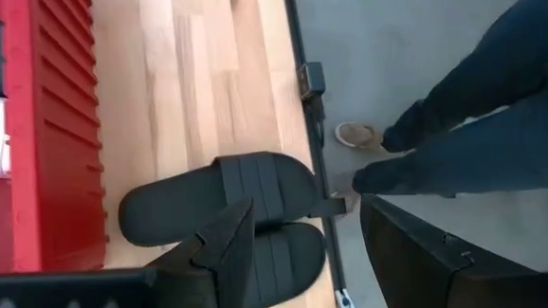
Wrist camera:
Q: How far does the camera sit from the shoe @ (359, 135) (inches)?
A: 51.5
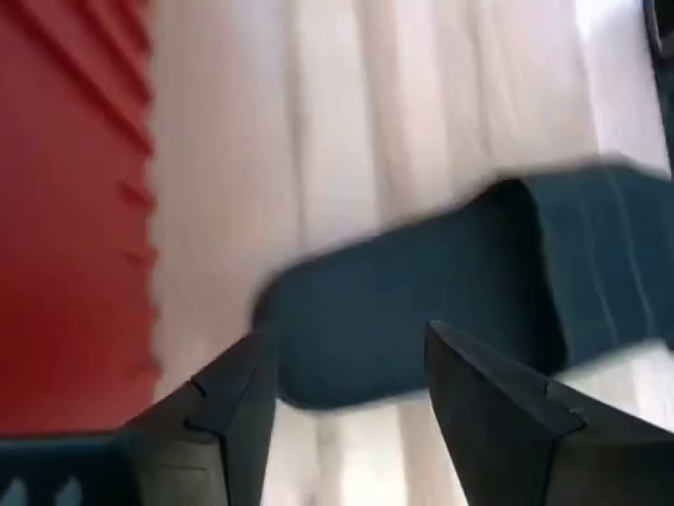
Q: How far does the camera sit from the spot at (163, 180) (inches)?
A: 10.0
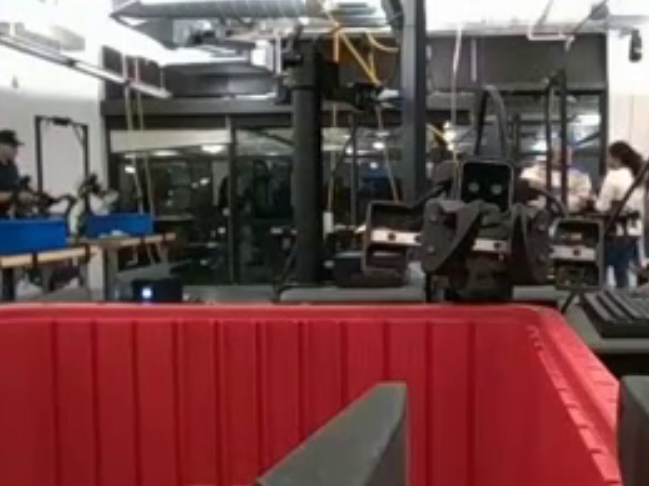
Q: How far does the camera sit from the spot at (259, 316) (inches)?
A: 24.9
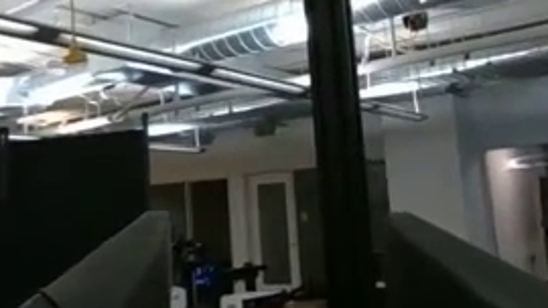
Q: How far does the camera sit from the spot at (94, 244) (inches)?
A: 81.9
